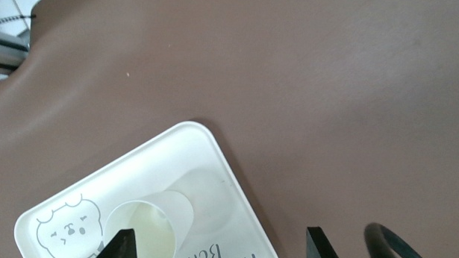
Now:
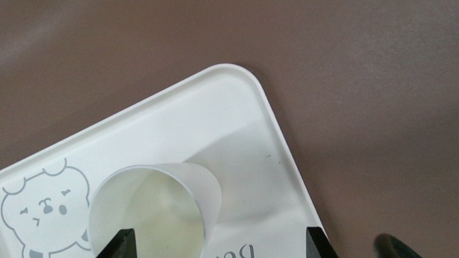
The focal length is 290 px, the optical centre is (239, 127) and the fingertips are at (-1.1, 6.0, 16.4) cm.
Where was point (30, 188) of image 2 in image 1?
[57, 217]
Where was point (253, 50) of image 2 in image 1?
[206, 109]
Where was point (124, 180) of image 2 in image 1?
[124, 209]
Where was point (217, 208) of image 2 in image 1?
[190, 220]
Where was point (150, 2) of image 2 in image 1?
[132, 78]
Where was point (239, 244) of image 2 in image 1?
[208, 244]
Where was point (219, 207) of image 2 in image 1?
[192, 220]
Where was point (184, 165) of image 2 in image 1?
[165, 193]
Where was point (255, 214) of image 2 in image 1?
[217, 222]
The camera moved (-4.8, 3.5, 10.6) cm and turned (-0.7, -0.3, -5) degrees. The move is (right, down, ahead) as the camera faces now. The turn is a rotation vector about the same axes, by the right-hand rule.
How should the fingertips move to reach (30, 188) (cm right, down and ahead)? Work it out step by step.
In image 1: (57, 217)
Lens distortion: small, but the parallax is too slight for a reliable depth
Depth by eye: about 27.9 cm
Right of the camera: about -20.4 cm
Down from the camera: about 6.0 cm
Offset = (right, down, depth) - fingertips = (-20.4, 6.0, 27.9) - (-1.1, 6.0, 16.4) = (-19.3, 0.0, 11.5) cm
Between the fingers? no
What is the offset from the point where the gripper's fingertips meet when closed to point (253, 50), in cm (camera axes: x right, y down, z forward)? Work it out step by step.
In image 1: (206, 109)
Lens distortion: small
Without the rotation = (206, 109) rotated by (0.7, 0.3, 5) degrees = (209, 103)
Disparity in y = 103 - 50 = 53 px
Pixels from centre = 103 - 127 = -24 px
Depth = (focal length * move down - pixels from centre * move ahead) / disparity = (290 * 3.5 - (-24) * 10.6) / 53 = (1015 - (-254.4)) / 53 = 1269.4 / 53 = 24.0 cm
Right of the camera = (x - centre x) * depth / focal length = (253 - 239) * 24.0 / 290 = 1.2 cm
Down from the camera = (y - centre y) * depth / focal length = (50 - 127) * 24.0 / 290 = -6.4 cm
Offset = (right, down, depth) - fingertips = (1.2, -6.4, 24.0) - (-1.1, 6.0, 16.4) = (2.3, -12.4, 7.6) cm
Between the fingers? no
